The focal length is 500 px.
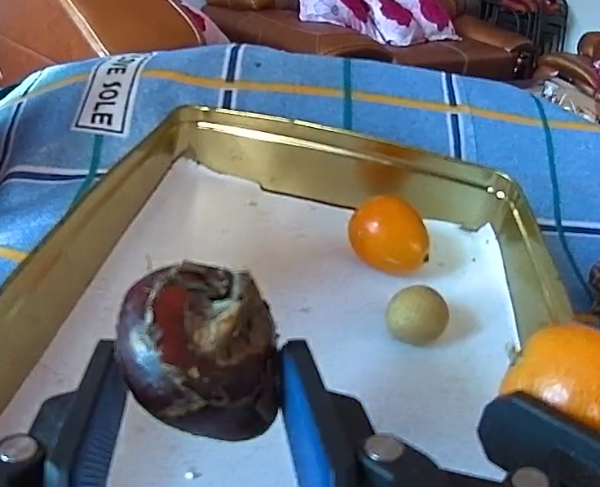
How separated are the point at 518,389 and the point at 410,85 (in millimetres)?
272

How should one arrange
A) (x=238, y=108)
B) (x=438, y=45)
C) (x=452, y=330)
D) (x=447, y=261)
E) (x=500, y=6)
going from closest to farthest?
1. (x=452, y=330)
2. (x=447, y=261)
3. (x=238, y=108)
4. (x=438, y=45)
5. (x=500, y=6)

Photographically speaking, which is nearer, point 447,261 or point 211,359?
point 211,359

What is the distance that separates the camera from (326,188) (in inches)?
11.22

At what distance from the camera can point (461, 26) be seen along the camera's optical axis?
3053mm

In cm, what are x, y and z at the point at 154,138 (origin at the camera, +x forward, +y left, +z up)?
(23.6, 7.1, 5.3)

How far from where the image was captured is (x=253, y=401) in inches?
4.13

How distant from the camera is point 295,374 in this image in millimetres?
104

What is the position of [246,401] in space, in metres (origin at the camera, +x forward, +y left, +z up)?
(0.104, 0.011, -0.034)

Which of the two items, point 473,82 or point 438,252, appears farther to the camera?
point 473,82

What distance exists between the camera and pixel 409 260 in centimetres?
23.4

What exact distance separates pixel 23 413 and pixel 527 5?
4041 millimetres

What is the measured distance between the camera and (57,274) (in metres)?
0.167

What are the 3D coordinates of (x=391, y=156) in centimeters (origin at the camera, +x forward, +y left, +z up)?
(27.0, -5.2, 4.7)

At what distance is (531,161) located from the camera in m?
0.324

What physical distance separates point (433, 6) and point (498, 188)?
293.3 cm

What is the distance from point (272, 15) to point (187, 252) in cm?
219.2

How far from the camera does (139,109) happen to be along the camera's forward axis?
0.948ft

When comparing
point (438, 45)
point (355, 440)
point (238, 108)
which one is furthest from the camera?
point (438, 45)

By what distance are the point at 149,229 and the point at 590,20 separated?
436.2 cm

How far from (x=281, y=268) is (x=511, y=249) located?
122 millimetres

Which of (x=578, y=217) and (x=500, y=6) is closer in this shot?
(x=578, y=217)

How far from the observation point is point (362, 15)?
2253mm
